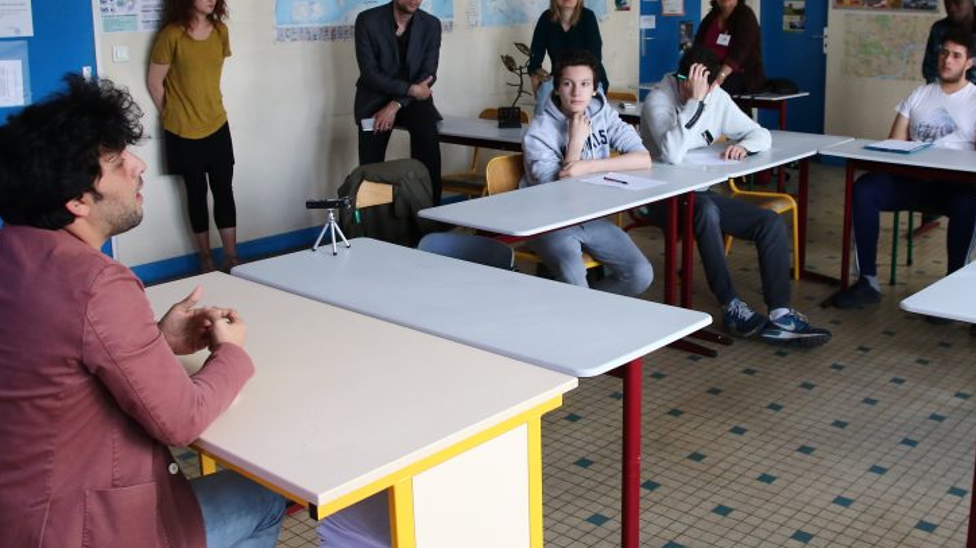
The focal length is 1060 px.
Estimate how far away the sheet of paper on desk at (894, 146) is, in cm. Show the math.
Edge pixels: (866, 144), (927, 149)
Real size ≈ 27.8 cm
Size in the image = sqrt((927 - 866)^2 + (149 - 144)^2) = 61 px
Distance = focal length * real size / size in the image = 1060 * 27.8 / 61 = 483.1 cm
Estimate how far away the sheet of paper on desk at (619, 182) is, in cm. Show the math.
Edge pixels: (586, 177), (661, 185)
Real size ≈ 29.2 cm
Size in the image = sqrt((661 - 586)^2 + (185 - 177)^2) = 75 px
Distance = focal length * real size / size in the image = 1060 * 29.2 / 75 = 412.7 cm
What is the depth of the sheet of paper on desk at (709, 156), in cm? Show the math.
Edge pixels: (677, 163), (739, 159)
Real size ≈ 27.6 cm
Size in the image = sqrt((739 - 677)^2 + (163 - 159)^2) = 62 px
Distance = focal length * real size / size in the image = 1060 * 27.6 / 62 = 471.9 cm
